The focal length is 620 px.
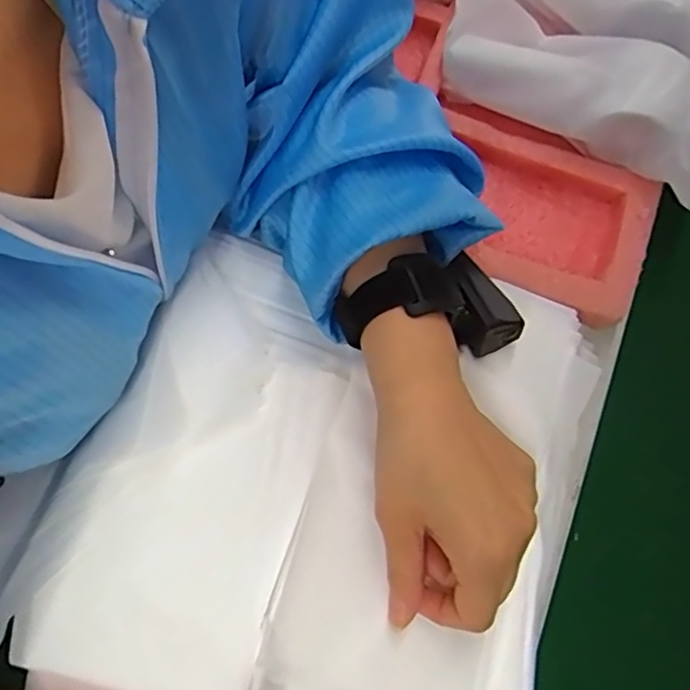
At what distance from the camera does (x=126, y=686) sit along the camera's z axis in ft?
1.046

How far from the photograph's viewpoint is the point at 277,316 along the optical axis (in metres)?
0.368

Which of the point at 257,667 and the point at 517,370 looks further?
the point at 517,370

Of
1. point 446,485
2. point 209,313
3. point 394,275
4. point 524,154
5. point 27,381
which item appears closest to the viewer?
point 27,381

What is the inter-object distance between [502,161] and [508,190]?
2.0cm

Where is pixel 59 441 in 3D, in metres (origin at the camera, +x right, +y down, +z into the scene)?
(-0.137, 0.046, 0.298)

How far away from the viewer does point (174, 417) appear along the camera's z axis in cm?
34.1

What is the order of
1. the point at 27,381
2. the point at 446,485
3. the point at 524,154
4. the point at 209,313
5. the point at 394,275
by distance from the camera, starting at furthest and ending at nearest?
1. the point at 524,154
2. the point at 209,313
3. the point at 394,275
4. the point at 446,485
5. the point at 27,381

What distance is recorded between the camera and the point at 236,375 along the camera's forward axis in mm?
348

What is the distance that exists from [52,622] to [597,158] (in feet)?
1.348

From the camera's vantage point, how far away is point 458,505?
0.945 feet

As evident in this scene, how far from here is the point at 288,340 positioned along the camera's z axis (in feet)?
1.189

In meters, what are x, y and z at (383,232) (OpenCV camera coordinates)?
(0.019, -0.055, 0.304)

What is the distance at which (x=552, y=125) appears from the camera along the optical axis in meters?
0.390

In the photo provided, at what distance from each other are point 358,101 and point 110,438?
229mm

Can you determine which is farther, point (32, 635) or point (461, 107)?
point (461, 107)

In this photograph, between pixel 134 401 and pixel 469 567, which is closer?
pixel 469 567

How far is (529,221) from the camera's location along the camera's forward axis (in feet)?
1.347

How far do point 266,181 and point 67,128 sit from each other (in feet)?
0.476

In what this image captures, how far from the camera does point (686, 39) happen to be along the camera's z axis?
1.189 ft

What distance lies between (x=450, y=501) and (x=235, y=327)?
154 mm

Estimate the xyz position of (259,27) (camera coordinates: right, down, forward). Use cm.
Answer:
(-4.2, -15.4, 29.2)

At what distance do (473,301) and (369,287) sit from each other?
60 mm
